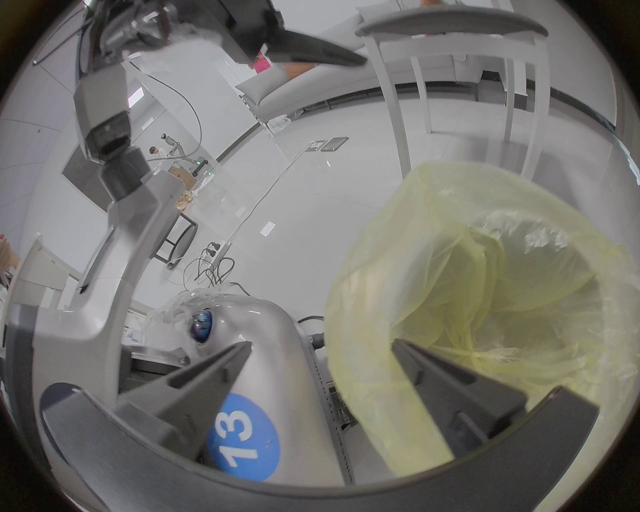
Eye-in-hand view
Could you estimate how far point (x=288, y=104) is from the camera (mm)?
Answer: 1455 mm.
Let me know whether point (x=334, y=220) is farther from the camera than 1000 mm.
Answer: No.
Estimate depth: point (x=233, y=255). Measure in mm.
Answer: 759 mm.
